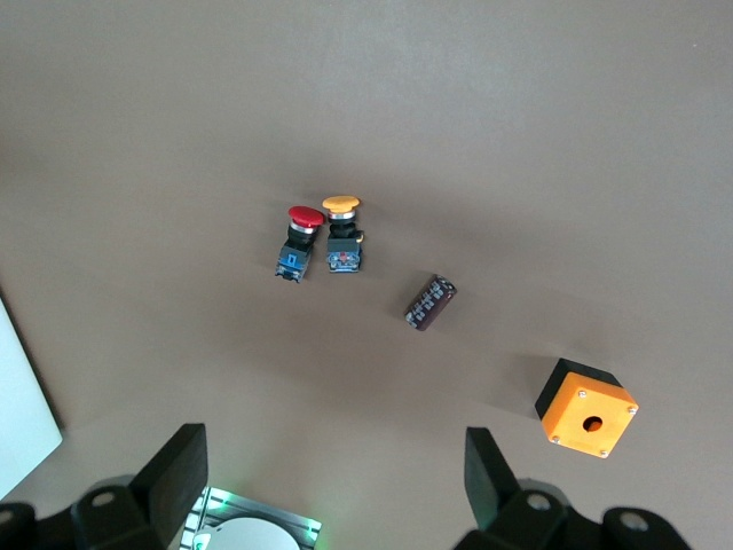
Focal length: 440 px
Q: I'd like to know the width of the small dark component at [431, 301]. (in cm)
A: 3.3cm.
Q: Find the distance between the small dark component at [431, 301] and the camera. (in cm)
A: 49.1cm.
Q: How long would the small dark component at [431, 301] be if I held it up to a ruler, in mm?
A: 64mm.
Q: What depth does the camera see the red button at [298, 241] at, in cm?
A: 47.5cm.
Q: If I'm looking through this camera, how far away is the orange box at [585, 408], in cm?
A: 48.2cm.
